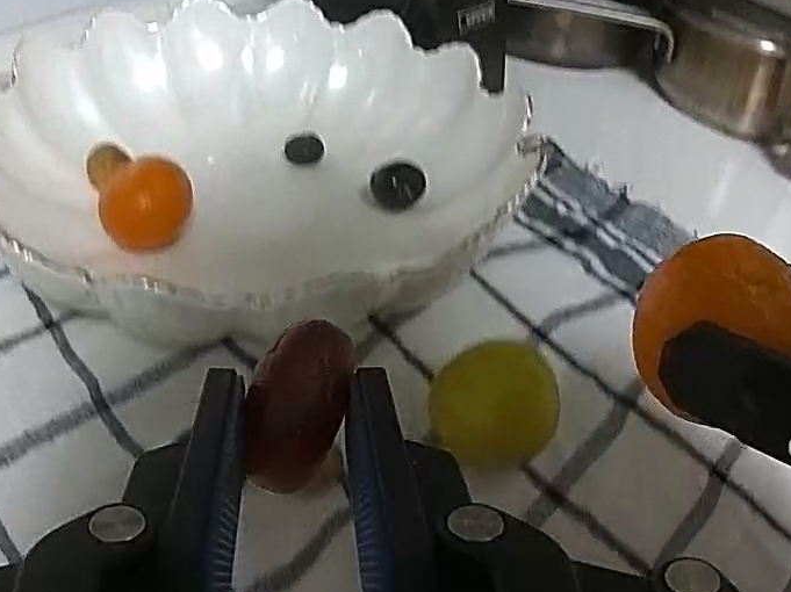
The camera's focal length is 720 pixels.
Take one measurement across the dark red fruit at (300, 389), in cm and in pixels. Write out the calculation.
Actual size: about 3.2 cm
Edge pixels: (267, 490), (323, 320)
Size in pixels = sqrt((323 - 267)^2 + (490 - 320)^2) = 179 px
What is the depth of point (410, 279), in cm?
25.3
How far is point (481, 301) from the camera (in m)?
0.328
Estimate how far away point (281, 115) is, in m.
0.438
